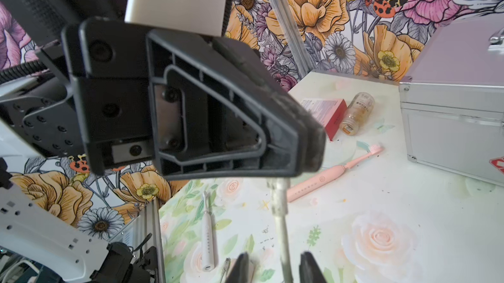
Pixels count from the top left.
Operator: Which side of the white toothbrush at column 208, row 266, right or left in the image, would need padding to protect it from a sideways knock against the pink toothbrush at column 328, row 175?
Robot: right
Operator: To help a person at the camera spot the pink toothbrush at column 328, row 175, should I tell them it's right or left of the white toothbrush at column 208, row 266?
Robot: right
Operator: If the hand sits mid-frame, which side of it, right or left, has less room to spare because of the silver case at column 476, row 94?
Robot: right
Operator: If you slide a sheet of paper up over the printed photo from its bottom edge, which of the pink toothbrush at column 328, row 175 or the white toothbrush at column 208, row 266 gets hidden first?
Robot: the white toothbrush
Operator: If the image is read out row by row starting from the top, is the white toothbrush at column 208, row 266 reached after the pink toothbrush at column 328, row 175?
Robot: yes
